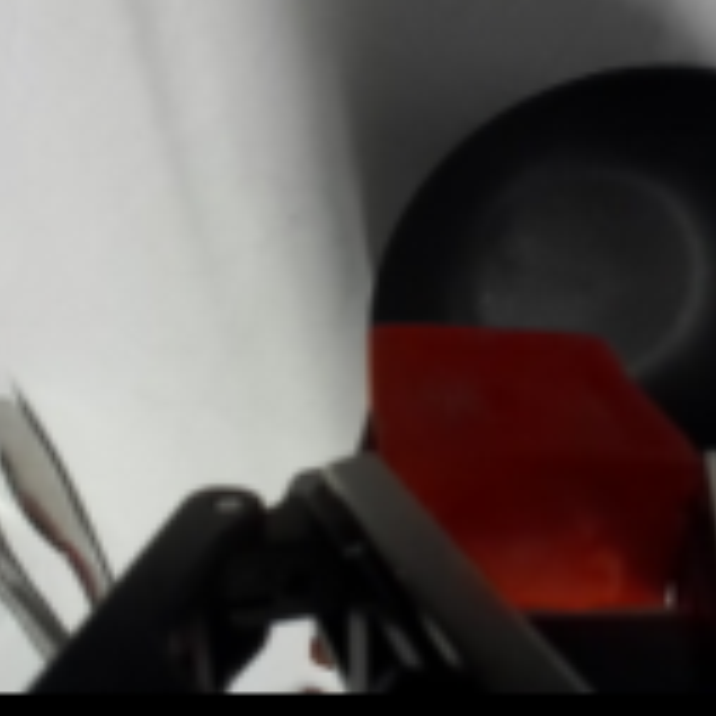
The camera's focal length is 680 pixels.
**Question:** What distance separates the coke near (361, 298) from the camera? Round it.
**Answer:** I'd need a view that shows the coke, and this one doesn't.

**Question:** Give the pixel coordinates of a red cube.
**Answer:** (521, 465)

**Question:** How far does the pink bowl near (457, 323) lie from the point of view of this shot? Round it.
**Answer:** I can't tell, because I don't see any pink bowl.

